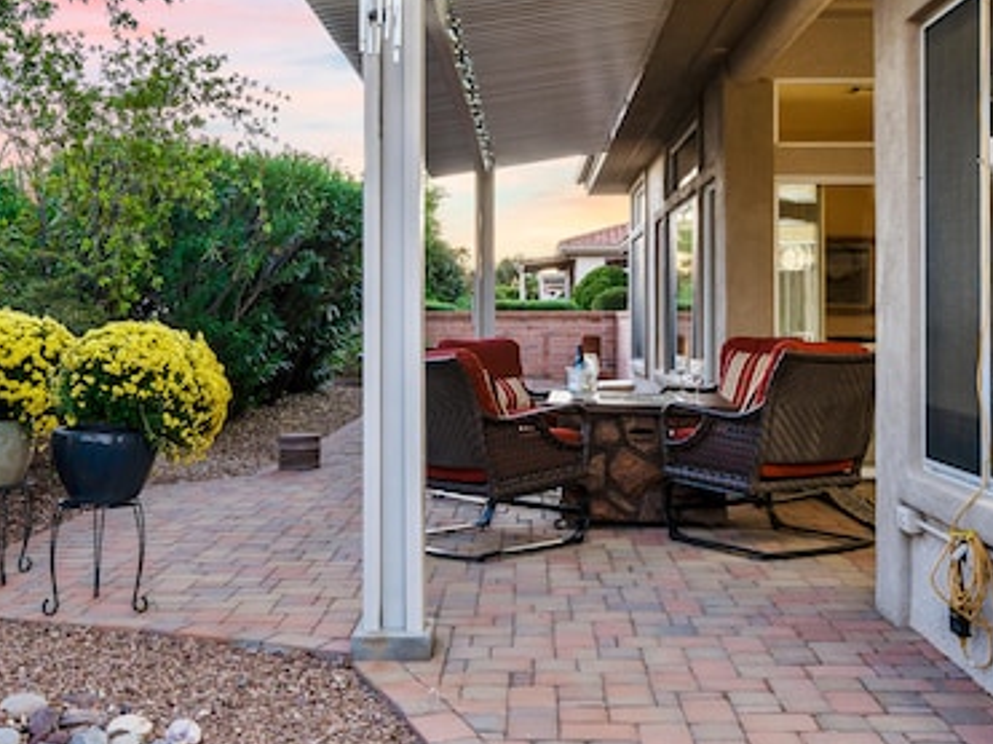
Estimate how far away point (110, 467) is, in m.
4.152
